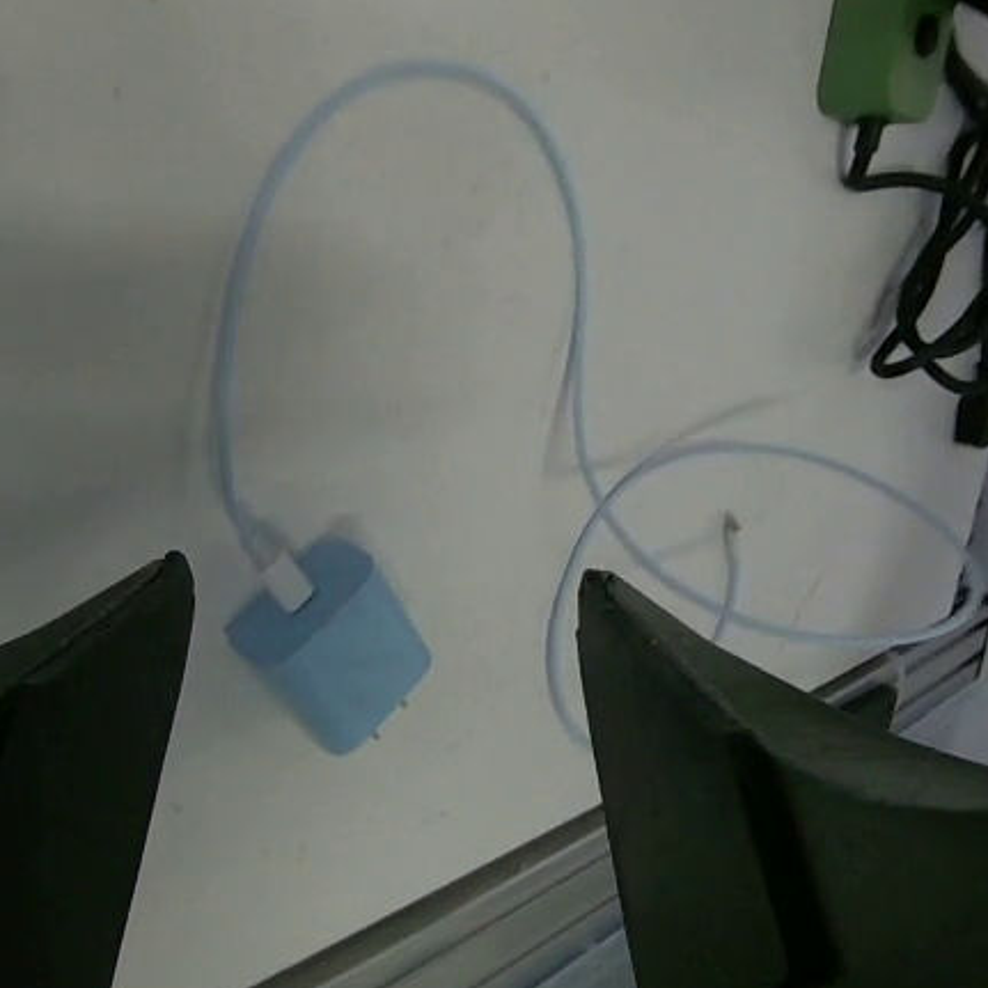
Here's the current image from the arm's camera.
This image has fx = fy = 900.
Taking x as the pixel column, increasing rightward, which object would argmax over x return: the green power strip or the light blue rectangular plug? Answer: the green power strip
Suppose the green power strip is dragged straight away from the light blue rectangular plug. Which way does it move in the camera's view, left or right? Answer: right
